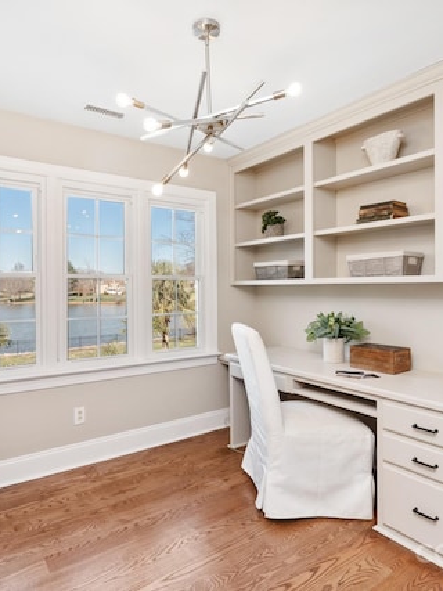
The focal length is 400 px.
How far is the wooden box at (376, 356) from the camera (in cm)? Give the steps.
Endpoints: (349, 355), (412, 362)
Physical size ≈ 39.8 cm
Apparent size = √((412 − 349)² + (362 − 355)²) = 63 px
Depth = focal length × physical size ÷ apparent size = 400 × 39.8 ÷ 63 = 252.7 cm
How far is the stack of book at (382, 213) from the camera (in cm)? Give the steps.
Endpoints: (357, 215), (407, 207)
Physical size ≈ 33.0 cm
Apparent size = √((407 − 357)² + (215 − 207)²) = 51 px
Depth = focal length × physical size ÷ apparent size = 400 × 33.0 ÷ 51 = 258.8 cm
